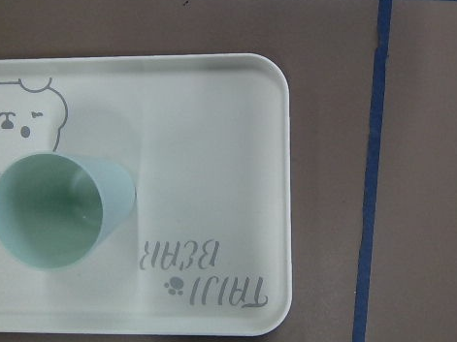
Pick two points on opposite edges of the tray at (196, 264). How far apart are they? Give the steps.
Physical size ≈ 22.3 cm
Edge pixels: (125, 56), (125, 332)
Apparent size = 332 − 56 = 276 px
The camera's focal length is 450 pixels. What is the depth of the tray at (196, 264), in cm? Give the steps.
Depth = focal length × physical size ÷ apparent size = 450 × 22.3 ÷ 276 = 36.4 cm
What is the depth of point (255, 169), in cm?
35.9
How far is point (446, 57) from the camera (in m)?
0.35
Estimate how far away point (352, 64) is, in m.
0.35
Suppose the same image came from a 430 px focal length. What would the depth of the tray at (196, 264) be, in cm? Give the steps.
Depth = focal length × physical size ÷ apparent size = 430 × 22.3 ÷ 276 = 34.7 cm
